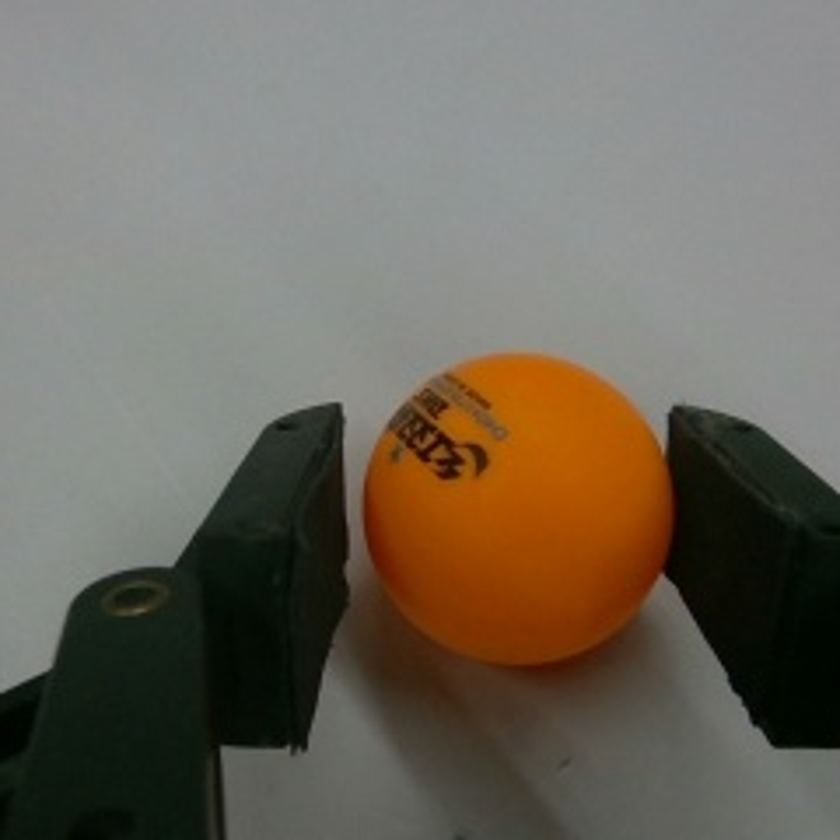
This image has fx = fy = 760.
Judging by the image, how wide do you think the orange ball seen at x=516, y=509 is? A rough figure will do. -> 32 mm
